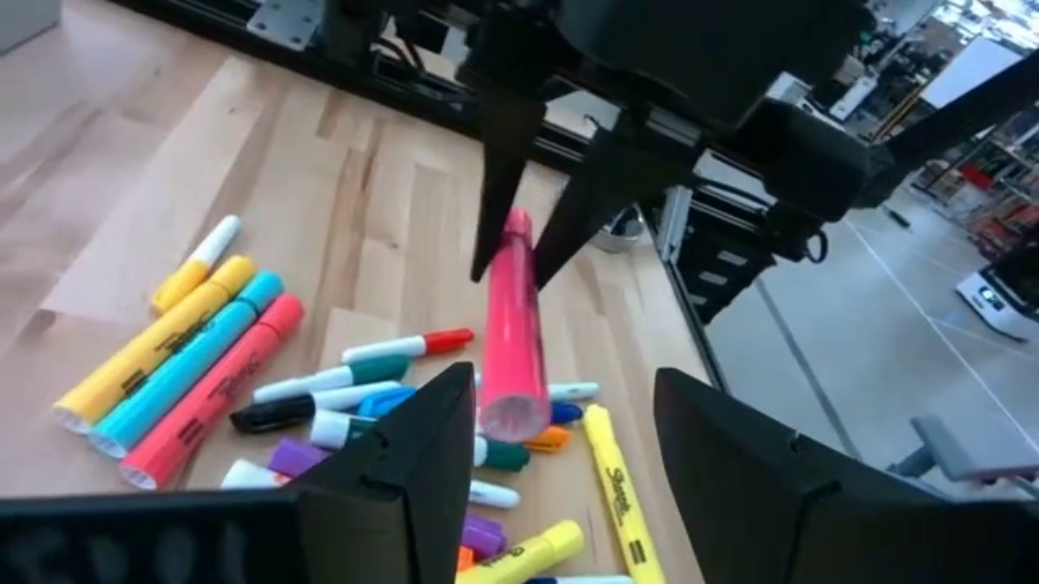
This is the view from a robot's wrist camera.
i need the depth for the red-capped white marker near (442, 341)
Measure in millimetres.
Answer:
The red-capped white marker near (442, 341) sits about 339 millimetres away.
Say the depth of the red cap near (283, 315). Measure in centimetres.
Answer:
The camera is 29.2 centimetres from the red cap near (283, 315).
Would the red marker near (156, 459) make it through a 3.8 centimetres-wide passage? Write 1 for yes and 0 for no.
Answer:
1
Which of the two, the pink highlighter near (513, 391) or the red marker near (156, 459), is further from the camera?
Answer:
That's the red marker.
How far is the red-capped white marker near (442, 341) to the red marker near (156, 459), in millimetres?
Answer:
The distance is about 163 millimetres.
